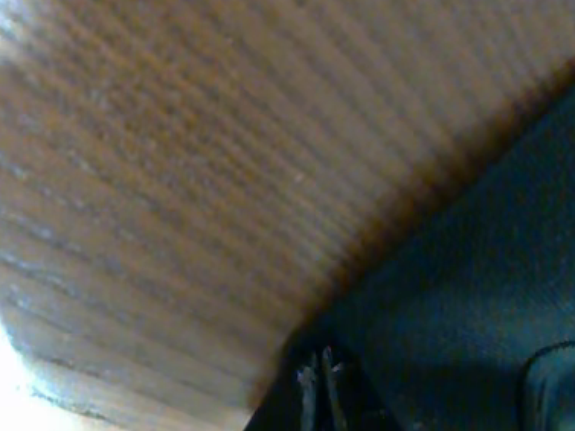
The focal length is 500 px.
**The surface at (x=394, y=262) is less than 4.5cm from camera, true?**
No.

**Can you estimate how far the surface at (x=459, y=133) is from the surface at (x=255, y=55)?**
3.6cm.

**Now find how far the surface at (x=371, y=22) is from the surface at (x=182, y=319).**
5.6cm.

**Give me the depth of the surface at (x=255, y=55).**
6.6cm.

**please estimate depth for the surface at (x=182, y=319)**
8.5cm.

**distance from camera to the surface at (x=394, y=31)?**
7.0cm.

**Is the surface at (x=421, y=288) set back farther from the camera than the surface at (x=371, y=22)?**
Yes.

